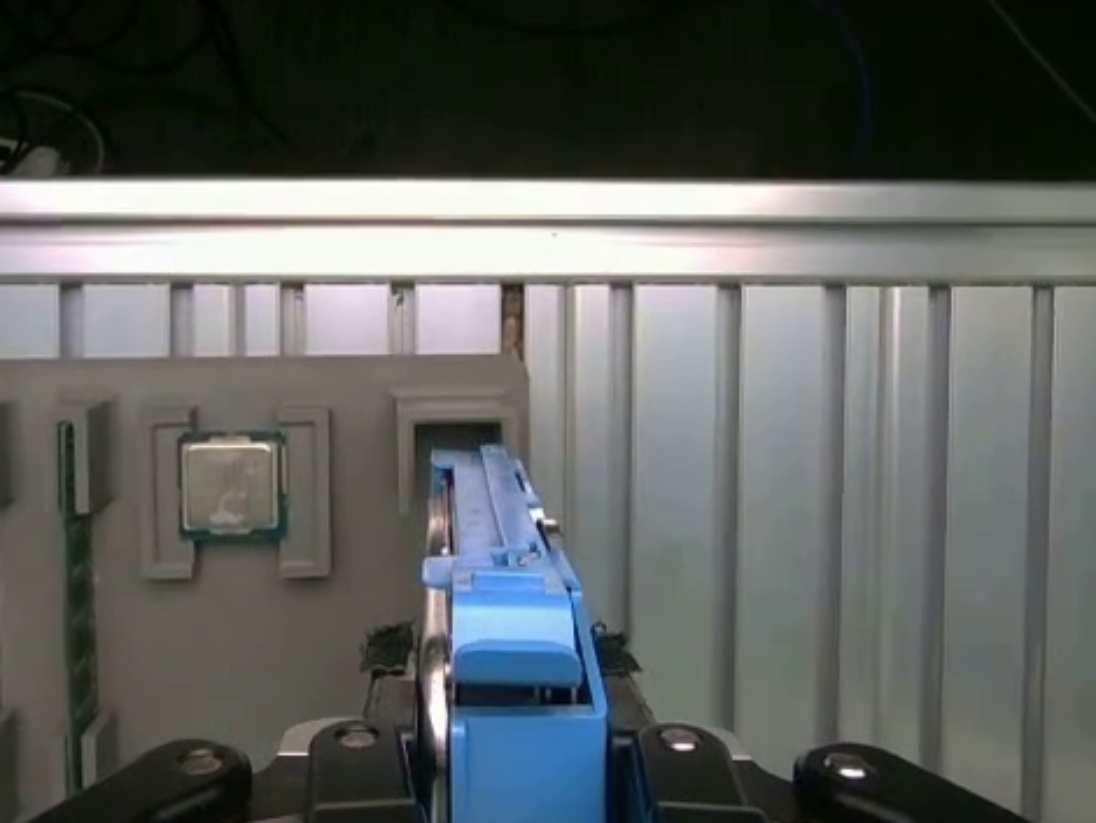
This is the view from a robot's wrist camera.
- breadth of the processor chip: 3.6 cm
- nearer of the disk and the grey fixture plate: the disk
